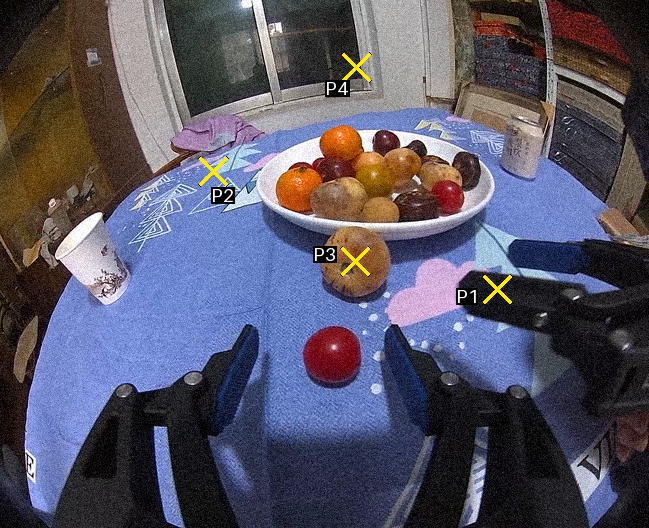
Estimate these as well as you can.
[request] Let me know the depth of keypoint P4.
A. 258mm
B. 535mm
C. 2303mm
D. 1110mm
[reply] D
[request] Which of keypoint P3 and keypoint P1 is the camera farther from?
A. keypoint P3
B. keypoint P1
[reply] A
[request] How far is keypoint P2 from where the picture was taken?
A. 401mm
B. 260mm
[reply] A
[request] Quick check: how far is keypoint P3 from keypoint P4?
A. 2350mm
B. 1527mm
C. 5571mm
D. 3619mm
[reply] B
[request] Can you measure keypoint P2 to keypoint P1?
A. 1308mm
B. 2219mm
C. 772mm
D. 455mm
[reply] D
